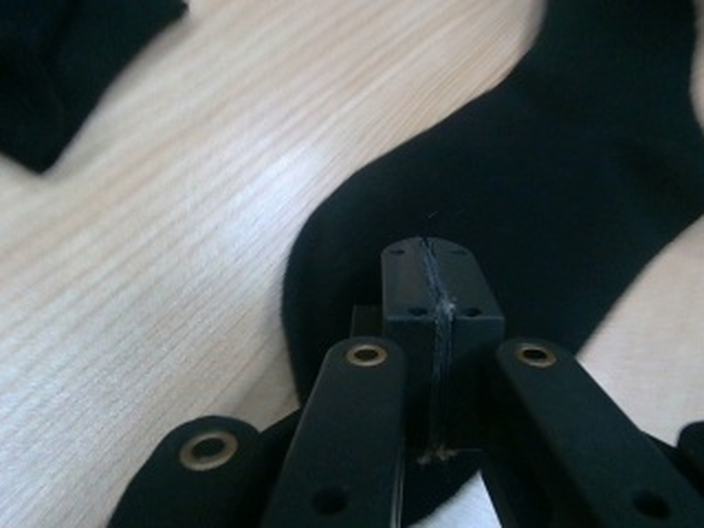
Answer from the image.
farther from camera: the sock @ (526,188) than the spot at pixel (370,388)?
yes
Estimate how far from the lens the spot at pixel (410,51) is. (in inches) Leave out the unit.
7.0
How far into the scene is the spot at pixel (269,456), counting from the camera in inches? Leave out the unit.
2.4
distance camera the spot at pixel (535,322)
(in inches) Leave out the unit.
4.6
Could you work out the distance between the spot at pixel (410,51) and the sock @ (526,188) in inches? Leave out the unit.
2.9
